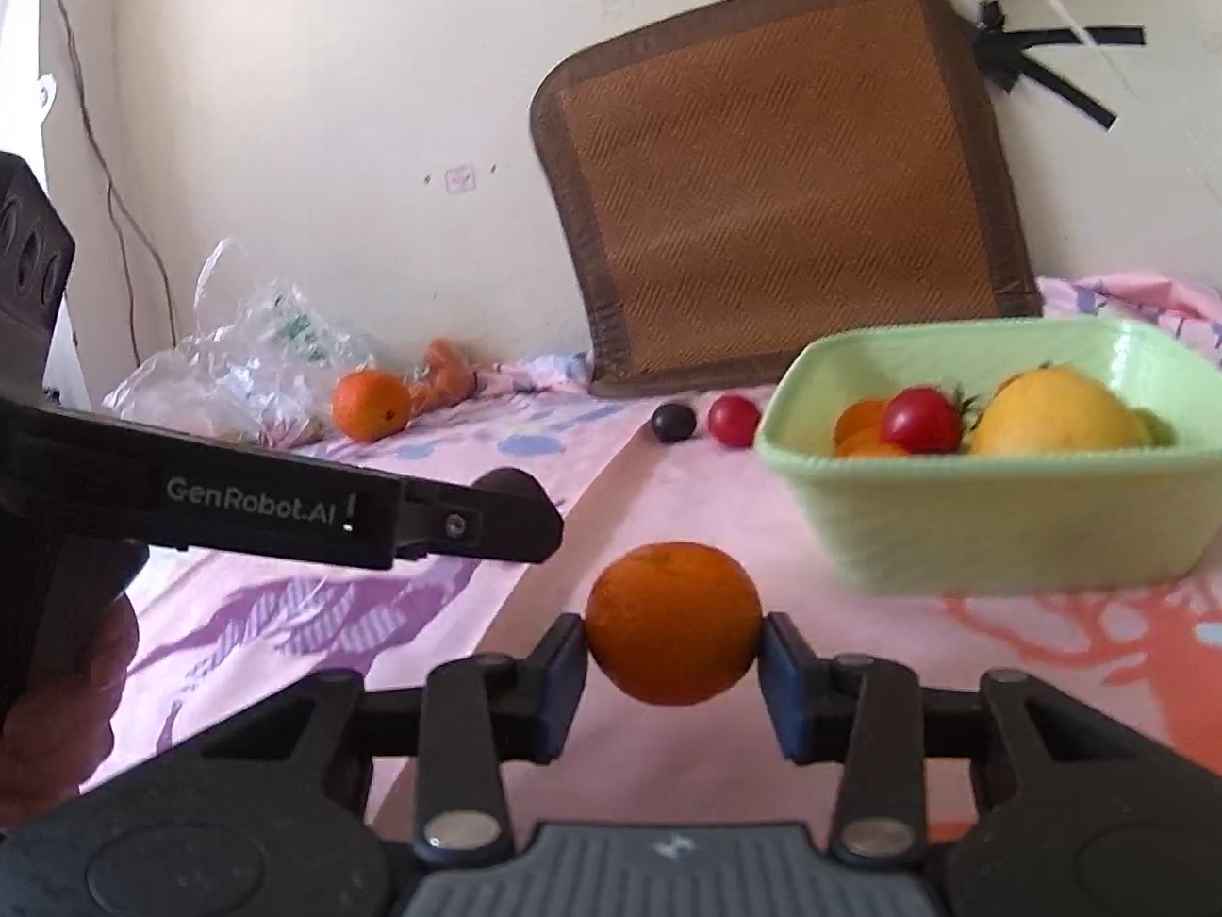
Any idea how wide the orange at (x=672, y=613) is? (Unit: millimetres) 33 millimetres
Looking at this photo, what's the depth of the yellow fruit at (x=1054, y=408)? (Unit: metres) 0.186 metres
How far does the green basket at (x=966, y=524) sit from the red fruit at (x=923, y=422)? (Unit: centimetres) 4.6 centimetres
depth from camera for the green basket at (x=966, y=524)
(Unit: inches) 7.4 inches
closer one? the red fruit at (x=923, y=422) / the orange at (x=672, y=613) The orange
